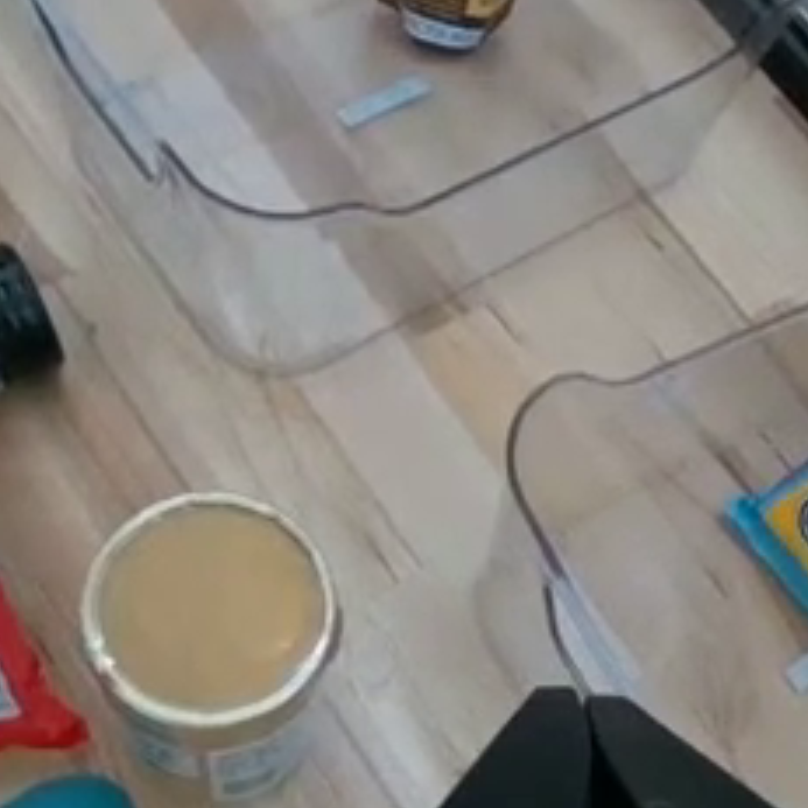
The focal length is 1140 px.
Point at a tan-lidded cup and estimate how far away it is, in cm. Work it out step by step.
Pixel: (208, 627)
Edges: (80, 593), (321, 679)
Apparent size = √((321 - 80)² + (679 - 593)²) = 256 px
True size ≈ 5.8 cm
Distance = focal length · true size / apparent size = 1140 · 5.8 / 256 = 25.8 cm
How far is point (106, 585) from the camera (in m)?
0.262
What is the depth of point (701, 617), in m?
0.413
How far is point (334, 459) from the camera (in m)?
0.409
